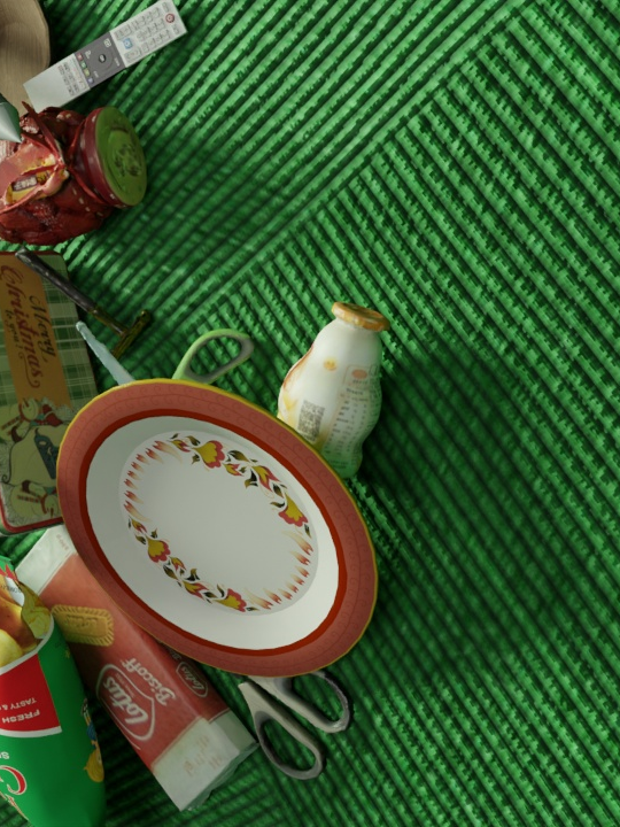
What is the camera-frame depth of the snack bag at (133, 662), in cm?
78.4
